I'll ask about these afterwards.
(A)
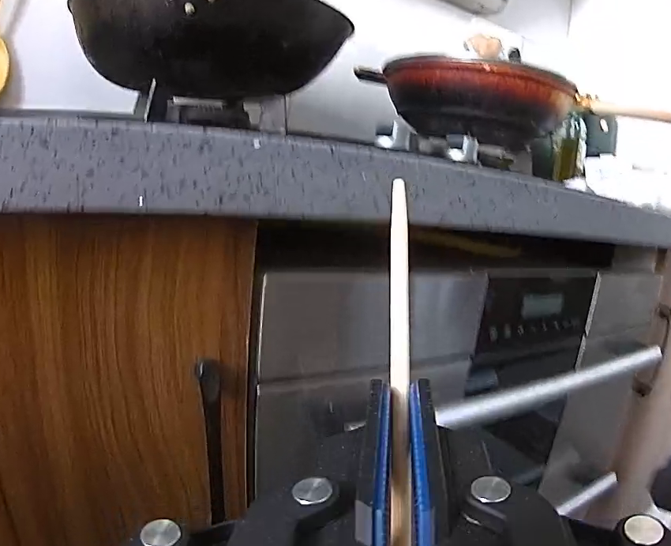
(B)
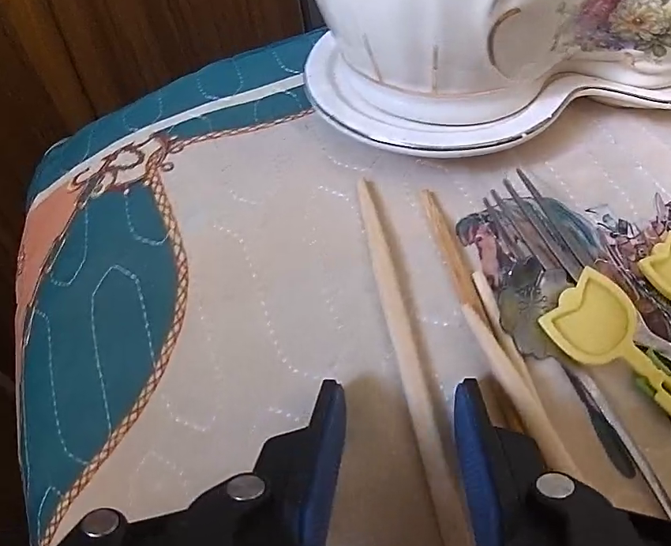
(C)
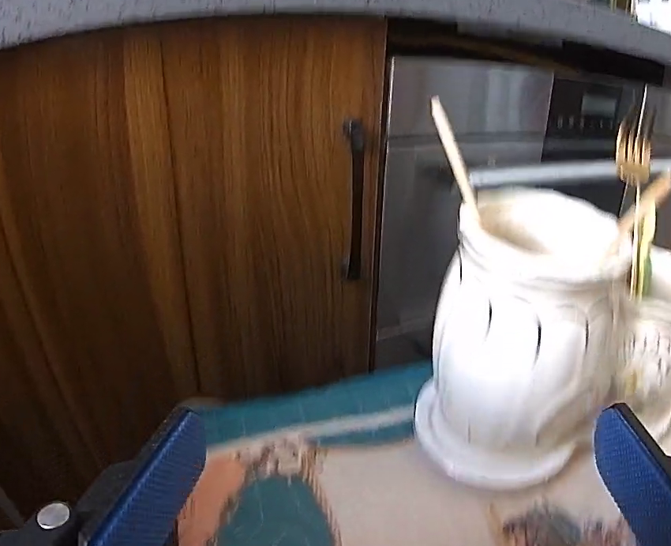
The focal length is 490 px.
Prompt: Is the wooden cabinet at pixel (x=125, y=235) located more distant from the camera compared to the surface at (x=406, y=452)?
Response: yes

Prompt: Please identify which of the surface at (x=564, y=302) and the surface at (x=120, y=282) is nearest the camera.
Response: the surface at (x=564, y=302)

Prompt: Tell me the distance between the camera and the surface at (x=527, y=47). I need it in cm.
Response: 53.8 cm

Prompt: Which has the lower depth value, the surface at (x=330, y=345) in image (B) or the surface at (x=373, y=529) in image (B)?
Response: the surface at (x=373, y=529) in image (B)

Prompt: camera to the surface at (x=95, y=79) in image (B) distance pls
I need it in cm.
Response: 31.9 cm

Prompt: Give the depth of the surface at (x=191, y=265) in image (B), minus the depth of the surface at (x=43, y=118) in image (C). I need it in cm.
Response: -14.4 cm

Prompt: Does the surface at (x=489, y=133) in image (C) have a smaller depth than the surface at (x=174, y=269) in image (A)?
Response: no

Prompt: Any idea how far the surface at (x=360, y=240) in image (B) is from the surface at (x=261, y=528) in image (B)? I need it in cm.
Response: 10.2 cm

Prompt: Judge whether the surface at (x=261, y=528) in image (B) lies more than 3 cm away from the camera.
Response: yes

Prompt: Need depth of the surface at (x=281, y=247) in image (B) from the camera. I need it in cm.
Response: 15.6 cm

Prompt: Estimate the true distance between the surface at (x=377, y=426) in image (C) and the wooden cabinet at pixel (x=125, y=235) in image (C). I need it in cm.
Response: 24.5 cm

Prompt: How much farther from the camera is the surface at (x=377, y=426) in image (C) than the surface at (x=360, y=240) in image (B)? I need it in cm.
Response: 14.3 cm

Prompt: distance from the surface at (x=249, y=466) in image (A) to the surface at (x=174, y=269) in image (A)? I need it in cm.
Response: 15.6 cm

